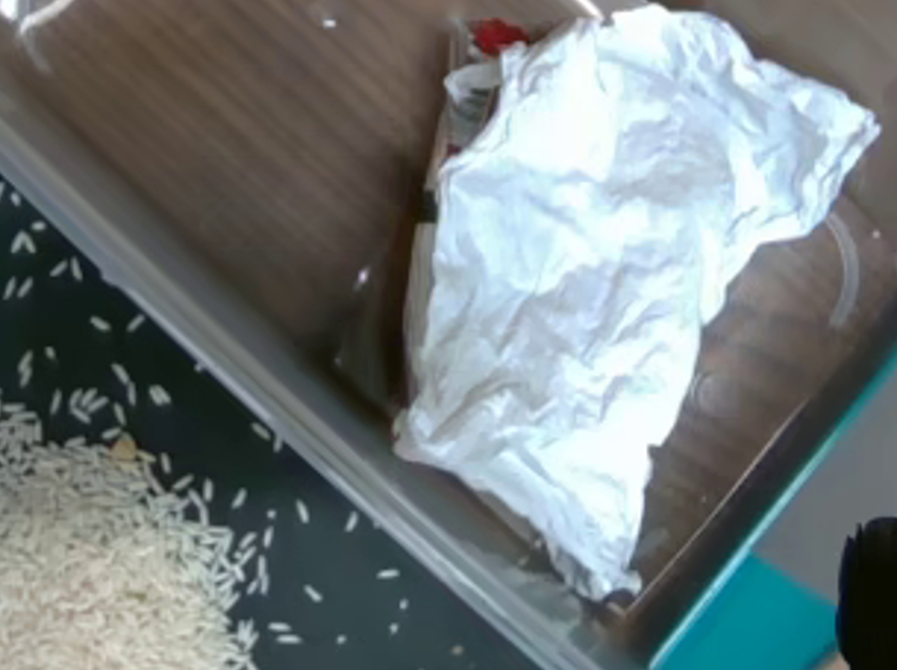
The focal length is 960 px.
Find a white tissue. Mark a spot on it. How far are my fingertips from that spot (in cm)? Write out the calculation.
Where the fingertips would meet: at (381, 558), depth ≈ 9.5 cm
White tissue: at (660, 157), depth ≈ 27.6 cm
Forward = object depth - fingertip depth = 27.6 - 9.5 = 18.1 cm
Right of the fingertips ≈ 7.9 cm
Down from the fingertips ≈ -5.2 cm
Straight-line distance = √(forward² + right² + down²) = √(18.1² + 7.9² + (-5.2)²) = 20.4 cm
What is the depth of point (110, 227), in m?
0.202
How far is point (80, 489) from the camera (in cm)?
28.4
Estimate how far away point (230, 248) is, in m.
0.299
